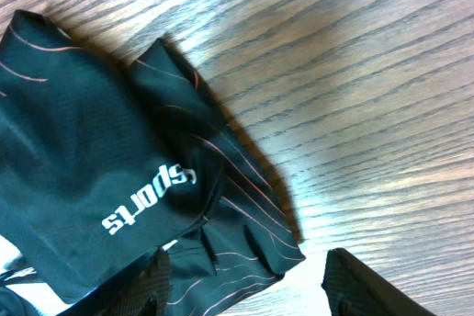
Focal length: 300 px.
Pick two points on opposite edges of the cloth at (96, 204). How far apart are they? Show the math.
True size: about 12.2 cm
Opposite edges: (36, 270), (205, 85)
Apparent size = sqrt((205 - 36)^2 + (270 - 85)^2) = 251 px
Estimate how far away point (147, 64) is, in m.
0.135
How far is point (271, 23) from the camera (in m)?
0.135
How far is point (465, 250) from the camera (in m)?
0.187
